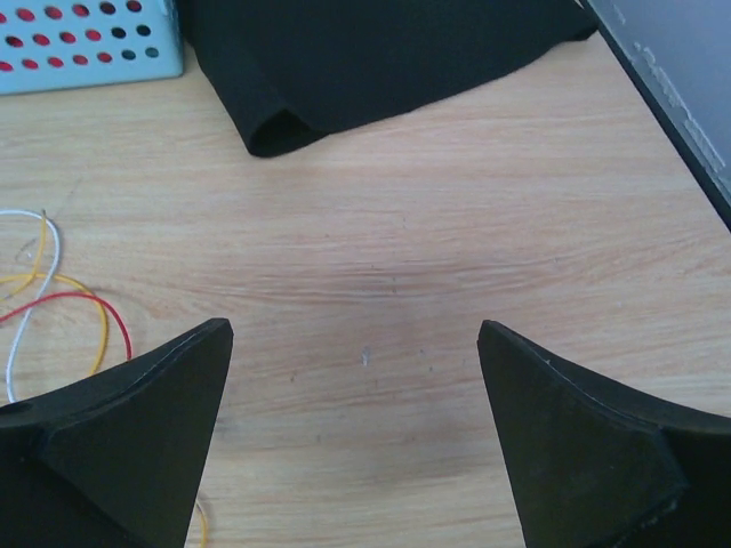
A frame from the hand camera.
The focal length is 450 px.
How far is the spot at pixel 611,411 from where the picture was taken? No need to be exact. It's about 74 millimeters away.
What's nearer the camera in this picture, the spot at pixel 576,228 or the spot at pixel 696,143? The spot at pixel 576,228, I think.
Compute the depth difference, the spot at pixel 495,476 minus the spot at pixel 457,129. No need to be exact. -110 millimeters, approximately.
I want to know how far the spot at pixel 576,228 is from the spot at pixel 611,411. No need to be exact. My estimate is 218 millimeters.
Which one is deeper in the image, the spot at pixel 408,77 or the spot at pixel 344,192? That's the spot at pixel 408,77.
